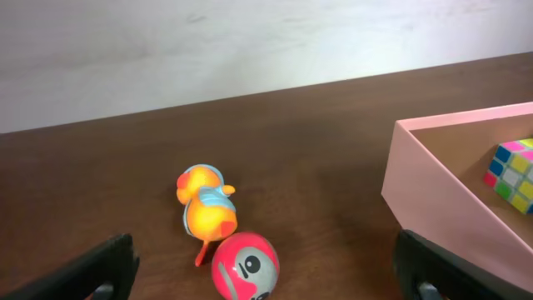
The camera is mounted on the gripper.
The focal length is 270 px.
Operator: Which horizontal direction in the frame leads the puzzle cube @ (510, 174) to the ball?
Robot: Left
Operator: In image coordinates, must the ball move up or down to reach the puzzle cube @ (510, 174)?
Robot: Up
